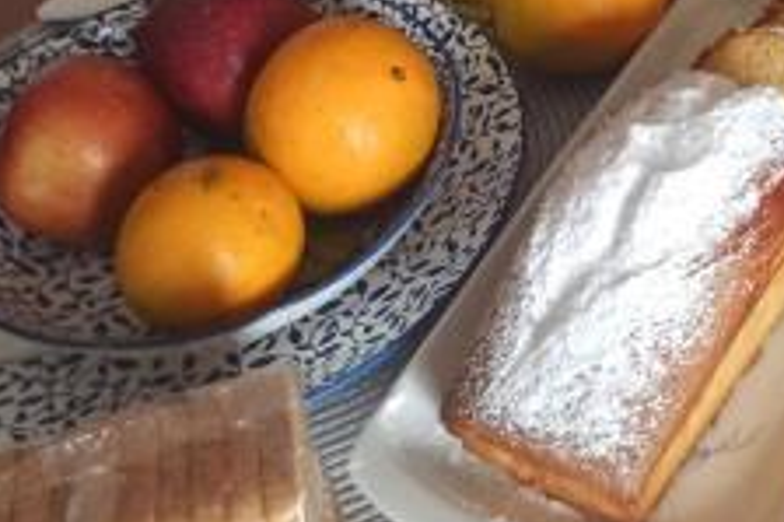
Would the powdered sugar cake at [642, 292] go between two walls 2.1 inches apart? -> No
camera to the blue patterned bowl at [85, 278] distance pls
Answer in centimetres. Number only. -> 107.0
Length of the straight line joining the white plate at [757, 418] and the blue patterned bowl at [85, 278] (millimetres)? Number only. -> 296
